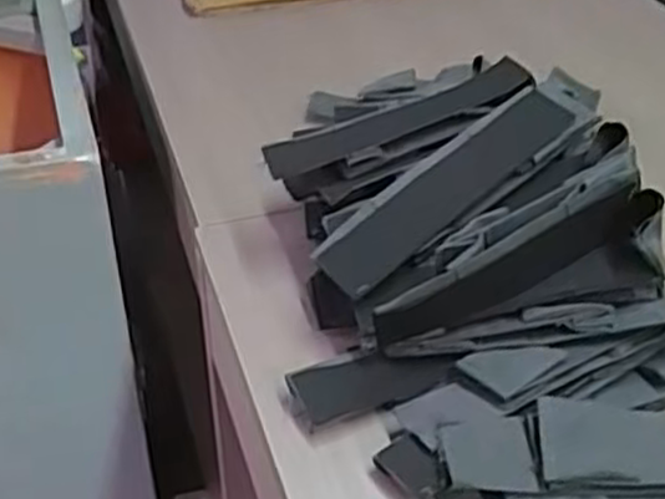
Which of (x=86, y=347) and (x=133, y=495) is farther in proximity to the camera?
(x=133, y=495)

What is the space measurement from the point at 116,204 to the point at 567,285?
4.506 feet

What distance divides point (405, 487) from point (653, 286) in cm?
20.5

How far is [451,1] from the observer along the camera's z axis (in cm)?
109.0

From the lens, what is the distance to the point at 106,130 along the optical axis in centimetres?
163.9

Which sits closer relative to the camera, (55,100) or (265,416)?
(265,416)

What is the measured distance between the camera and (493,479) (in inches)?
18.67

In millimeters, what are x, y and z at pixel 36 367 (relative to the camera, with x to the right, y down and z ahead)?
(-277, 111, 878)

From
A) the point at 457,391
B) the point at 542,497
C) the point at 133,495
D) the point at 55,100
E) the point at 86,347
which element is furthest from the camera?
the point at 55,100

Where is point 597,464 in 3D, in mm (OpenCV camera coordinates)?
(138, 112, 473)

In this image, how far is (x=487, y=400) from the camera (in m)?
0.520

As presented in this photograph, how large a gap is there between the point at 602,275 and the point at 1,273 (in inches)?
20.75

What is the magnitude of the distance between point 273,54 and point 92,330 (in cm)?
37.3

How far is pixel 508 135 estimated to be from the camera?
1.908ft

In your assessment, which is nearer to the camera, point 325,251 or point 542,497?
point 542,497

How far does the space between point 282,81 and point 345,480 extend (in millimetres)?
616

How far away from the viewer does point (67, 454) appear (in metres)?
0.932

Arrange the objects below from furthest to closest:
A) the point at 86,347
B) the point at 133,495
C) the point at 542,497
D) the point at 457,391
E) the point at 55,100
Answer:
1. the point at 55,100
2. the point at 133,495
3. the point at 86,347
4. the point at 457,391
5. the point at 542,497

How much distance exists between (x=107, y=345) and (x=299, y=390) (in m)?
0.395

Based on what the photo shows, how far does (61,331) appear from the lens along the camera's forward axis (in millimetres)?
869

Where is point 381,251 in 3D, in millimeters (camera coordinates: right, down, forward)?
(30, 2, 565)

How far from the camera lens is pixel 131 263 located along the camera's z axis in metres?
1.948

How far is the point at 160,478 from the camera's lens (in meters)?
1.169
